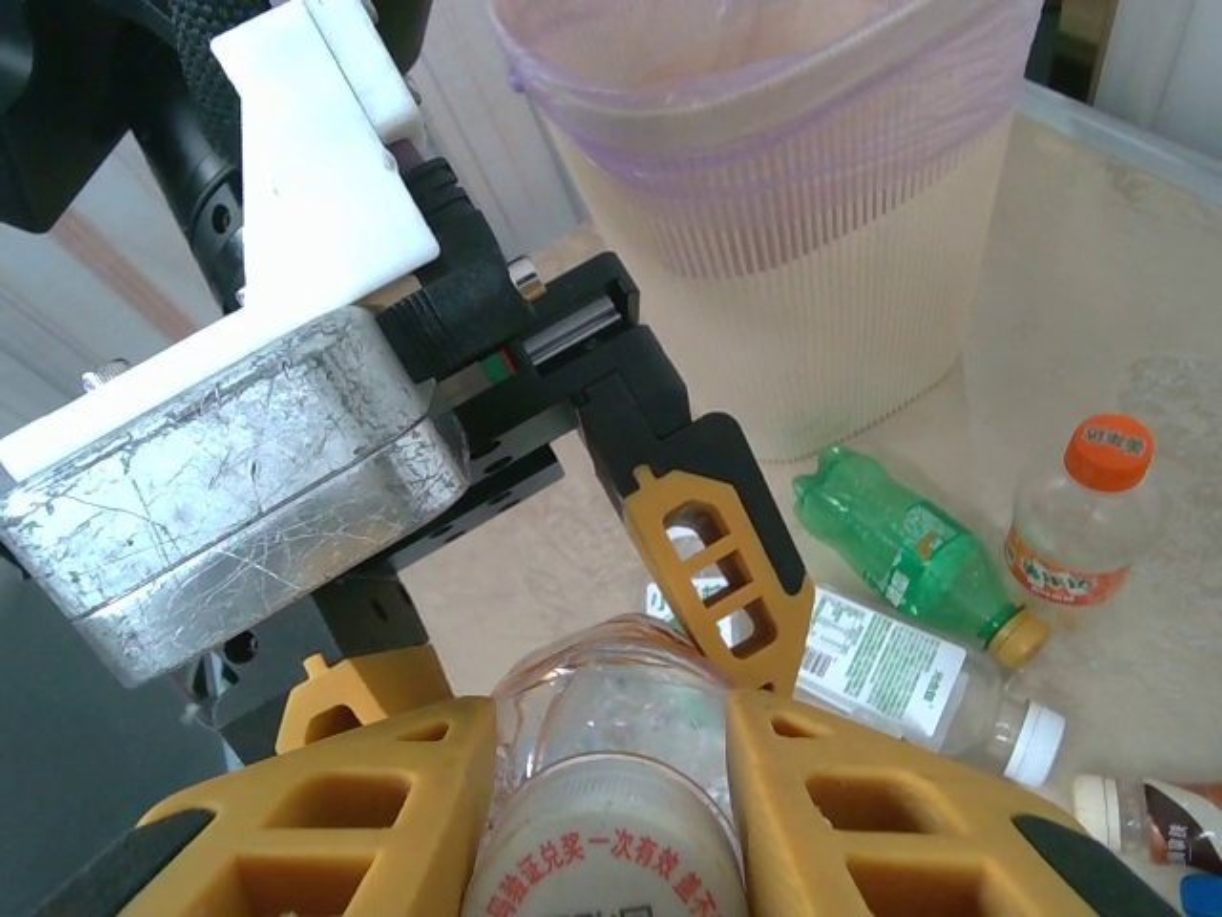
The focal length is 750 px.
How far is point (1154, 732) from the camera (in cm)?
38.9
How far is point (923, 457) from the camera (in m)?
0.51
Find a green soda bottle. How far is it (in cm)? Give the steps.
Pixel: (927, 564)
Opposite edges: (817, 469), (1032, 656)
Size in pixels = √((1032 - 817)² + (656 - 469)²) = 285 px
True size ≈ 15.4 cm
Distance = focal length · true size / size in pixels = 750 · 15.4 / 285 = 40.5 cm
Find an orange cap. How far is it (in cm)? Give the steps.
Pixel: (1110, 453)
Opposite edges: (1097, 490), (1122, 414)
Size in pixels = √((1122 - 1097)² + (490 - 414)²) = 80 px
True size ≈ 3.4 cm
Distance = focal length · true size / size in pixels = 750 · 3.4 / 80 = 31.9 cm
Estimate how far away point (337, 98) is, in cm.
8.7
